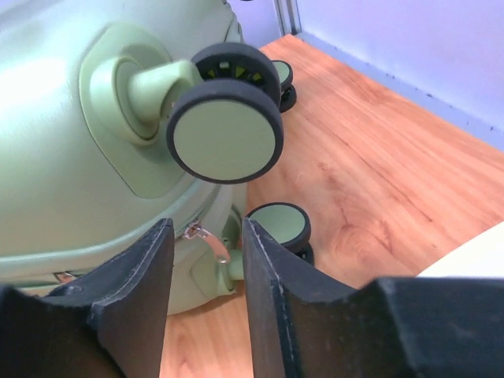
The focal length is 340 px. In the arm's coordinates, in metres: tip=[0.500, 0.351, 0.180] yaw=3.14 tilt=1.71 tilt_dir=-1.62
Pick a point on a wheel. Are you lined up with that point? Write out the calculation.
Wheel: at (224, 137)
Going straight down, the gripper lands at: (266, 361)
Gap right in the image ≈ 0.022 m (measured in the arm's xy plane; from this camera angle, the point appears left of the landing spot)
Gap up in the image ≈ 0.028 m
Image right, in the arm's axes = (cos(yaw), sin(yaw)) = (cos(3.14), sin(3.14)) = (-1.000, 0.002)
Image up, in the arm's axes = (-sin(yaw), cos(yaw)) = (-0.002, -1.000)
Move = gap right × image right + gap up × image up = 0.022 × (-1.000, 0.002) + 0.028 × (-0.002, -1.000) = (-0.022, -0.028) m
Goal = tip + move = (0.500, 0.351) + (-0.022, -0.028) = (0.478, 0.323) m
Length of the move = √((-0.022)² + (-0.028)²) = 0.036 m
Lined up (within 0.02 m)? 0.036 ≥ 0.02, so no
